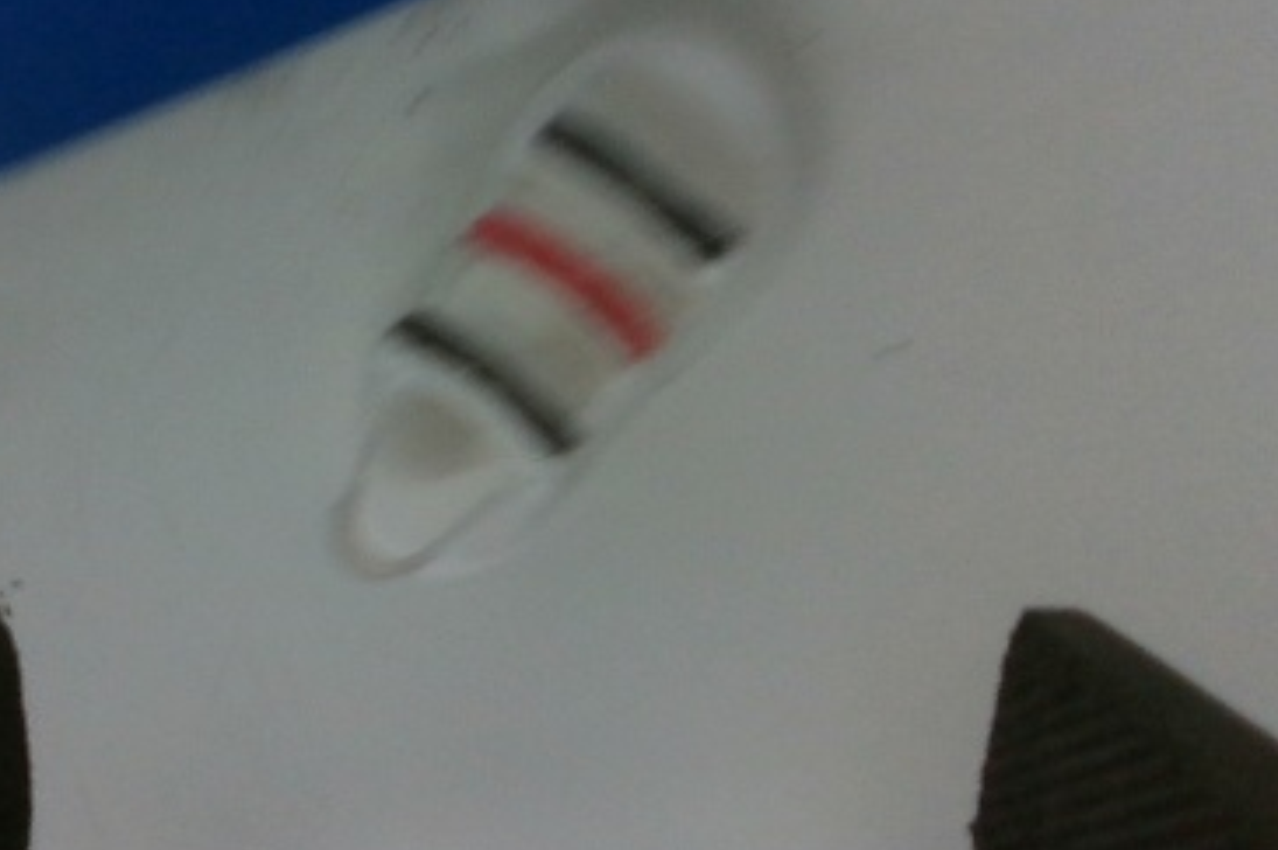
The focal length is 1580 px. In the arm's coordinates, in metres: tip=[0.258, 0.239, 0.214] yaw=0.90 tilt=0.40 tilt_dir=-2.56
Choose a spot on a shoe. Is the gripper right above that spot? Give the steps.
Shoe: pixel (568, 295)
Going straight down, the gripper lands at: (841, 276)
Gap right in the picture ≈ -0.039 m
Gap up in the picture ≈ 0.002 m
Picture right, in the arm's axes = (cos(yaw), sin(yaw)) = (cos(0.90), sin(0.90)) = (0.622, 0.783)
Picture up, in the arm's axes = (-sin(yaw), cos(yaw)) = (-0.783, 0.622)
Move = gap right * picture right + gap up * picture up = -0.039 * (0.622, 0.783) + 0.002 * (-0.783, 0.622) = (-0.026, -0.029) m
Goal = tip + move = (0.258, 0.239) + (-0.026, -0.029) = (0.232, 0.210) m
Length of the move = sqrt((-0.026)^2 + (-0.029)^2) = 0.039 m
Lined up (within 0.02 m)? 0.039 >= 0.02, so no
